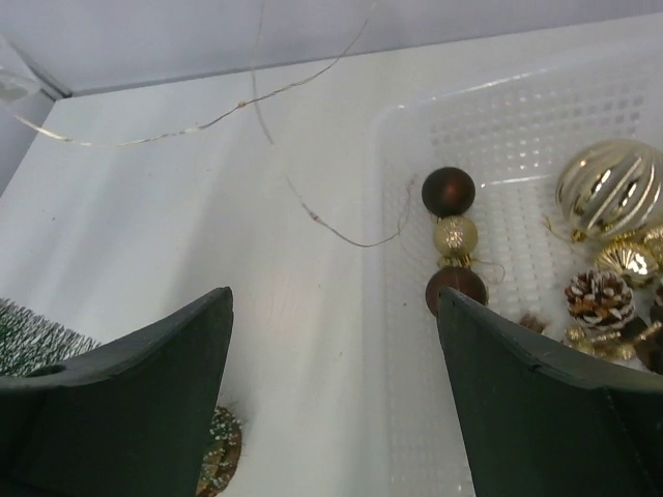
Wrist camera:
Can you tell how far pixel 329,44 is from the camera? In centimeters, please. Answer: 55.7 cm, roughly.
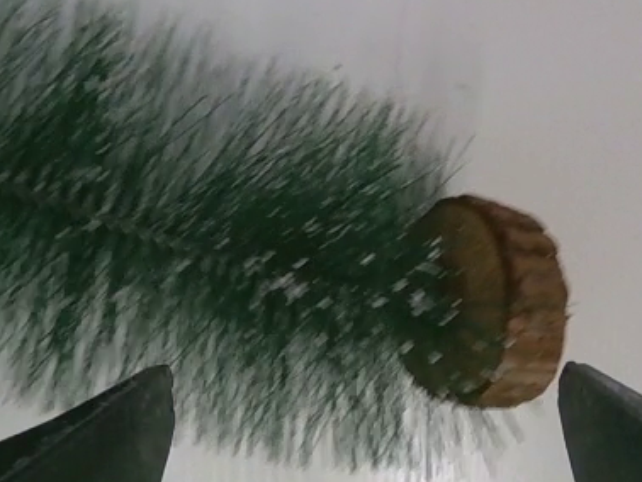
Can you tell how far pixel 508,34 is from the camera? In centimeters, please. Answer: 30.3 cm, roughly.
